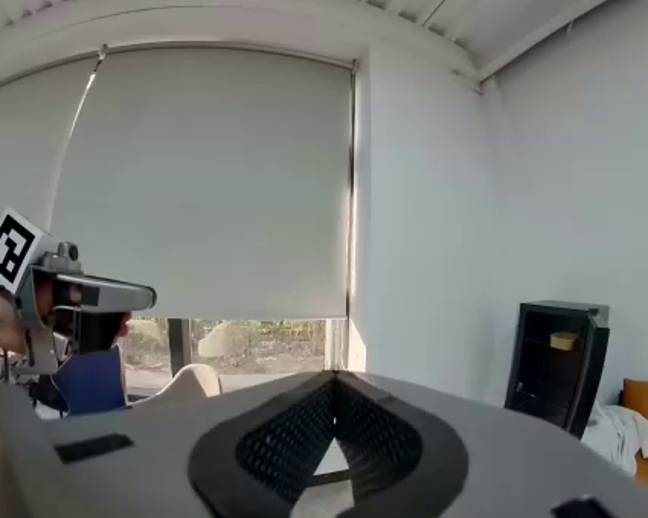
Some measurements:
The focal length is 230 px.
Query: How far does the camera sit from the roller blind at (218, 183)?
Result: Somewhere near 1155 millimetres.
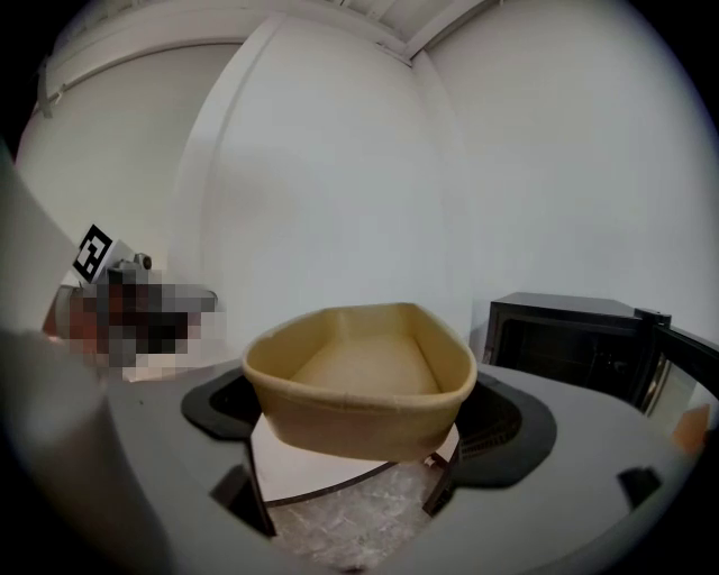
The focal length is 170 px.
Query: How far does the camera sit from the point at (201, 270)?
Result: Somewhere near 333 millimetres.
